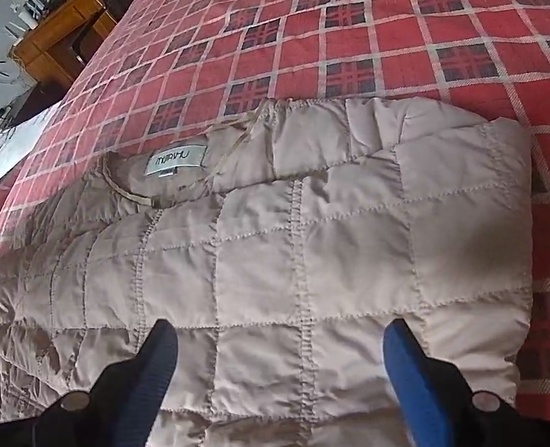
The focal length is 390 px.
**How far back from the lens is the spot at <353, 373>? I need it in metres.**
0.165 m.

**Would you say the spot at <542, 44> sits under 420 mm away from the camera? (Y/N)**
Y.

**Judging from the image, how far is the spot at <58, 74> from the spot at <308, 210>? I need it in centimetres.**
286.6 cm.

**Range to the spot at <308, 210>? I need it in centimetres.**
20.2 cm.

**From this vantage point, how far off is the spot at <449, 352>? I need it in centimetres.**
14.3 cm.

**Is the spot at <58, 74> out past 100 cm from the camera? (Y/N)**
Y.

